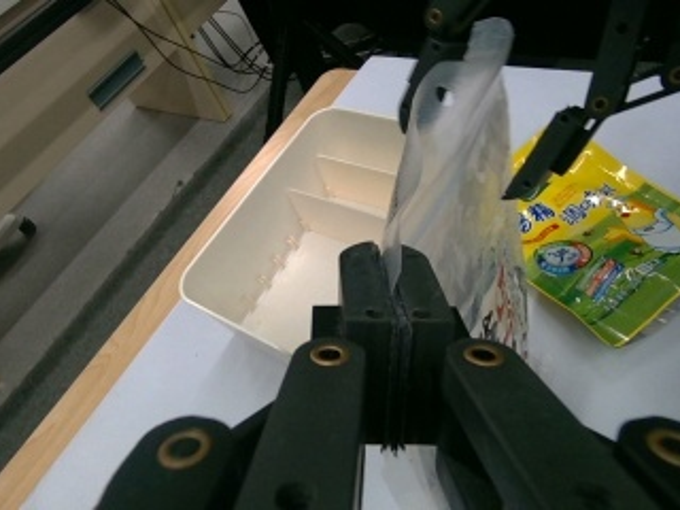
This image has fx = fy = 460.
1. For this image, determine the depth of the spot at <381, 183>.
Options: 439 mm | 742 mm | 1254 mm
439 mm
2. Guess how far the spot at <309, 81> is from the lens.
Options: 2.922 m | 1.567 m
1.567 m
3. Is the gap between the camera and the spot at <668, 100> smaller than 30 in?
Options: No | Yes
Yes
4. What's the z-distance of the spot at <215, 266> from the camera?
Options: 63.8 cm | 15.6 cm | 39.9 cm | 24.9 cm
39.9 cm
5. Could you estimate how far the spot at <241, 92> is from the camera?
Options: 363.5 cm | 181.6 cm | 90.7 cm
181.6 cm
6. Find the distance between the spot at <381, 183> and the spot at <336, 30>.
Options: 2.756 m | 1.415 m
1.415 m
